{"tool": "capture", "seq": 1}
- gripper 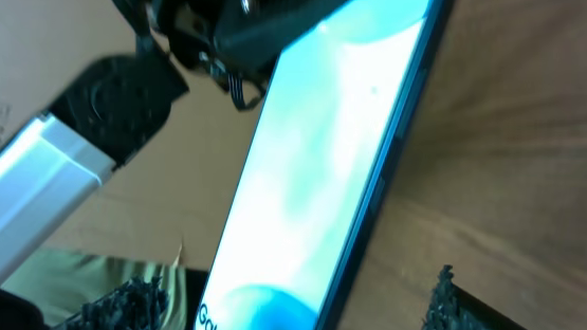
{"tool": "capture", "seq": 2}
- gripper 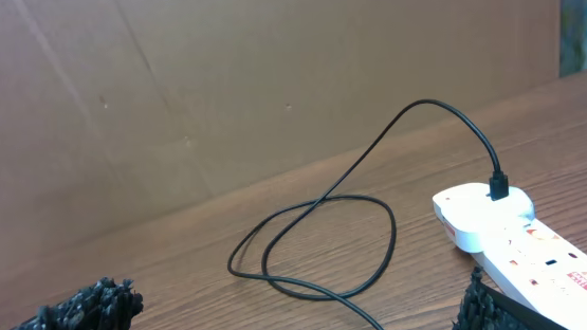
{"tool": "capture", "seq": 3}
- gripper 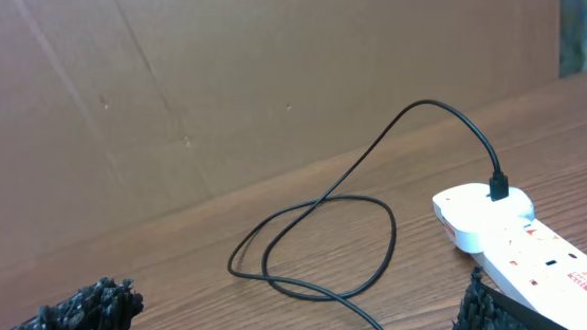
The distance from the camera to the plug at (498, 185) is 0.288 m.
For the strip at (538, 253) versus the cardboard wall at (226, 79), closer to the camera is the strip.
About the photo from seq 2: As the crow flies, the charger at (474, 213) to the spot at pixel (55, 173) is 0.681 m.
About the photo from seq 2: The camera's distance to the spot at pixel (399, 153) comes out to 0.553 m.
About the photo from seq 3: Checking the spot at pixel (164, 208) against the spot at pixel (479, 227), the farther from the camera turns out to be the spot at pixel (164, 208).
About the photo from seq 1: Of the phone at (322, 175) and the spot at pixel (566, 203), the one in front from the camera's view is the phone at (322, 175).
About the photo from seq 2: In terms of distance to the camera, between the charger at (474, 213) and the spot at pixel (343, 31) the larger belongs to the spot at pixel (343, 31).
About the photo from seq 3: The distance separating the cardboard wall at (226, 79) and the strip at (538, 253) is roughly 0.488 m.
